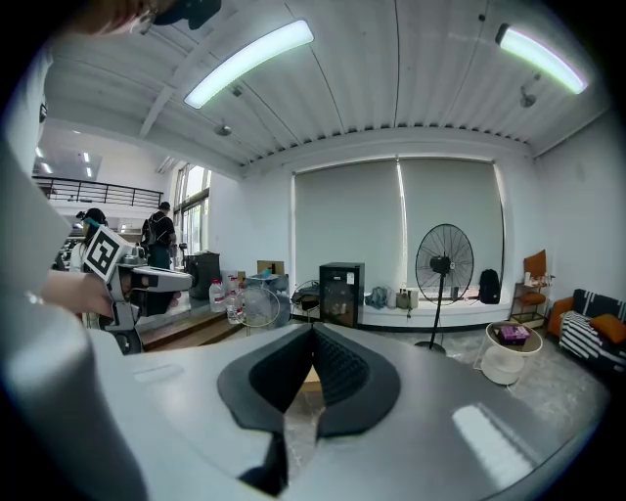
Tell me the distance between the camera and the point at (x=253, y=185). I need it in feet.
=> 8.2 feet.
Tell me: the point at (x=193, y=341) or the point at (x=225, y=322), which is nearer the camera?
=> The point at (x=193, y=341).
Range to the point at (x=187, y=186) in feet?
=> 12.8 feet.
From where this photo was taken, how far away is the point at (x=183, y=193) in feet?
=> 13.2 feet.
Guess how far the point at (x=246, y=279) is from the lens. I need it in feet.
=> 6.4 feet.
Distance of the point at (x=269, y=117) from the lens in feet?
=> 4.6 feet.
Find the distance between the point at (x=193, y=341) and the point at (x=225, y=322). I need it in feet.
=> 1.9 feet.
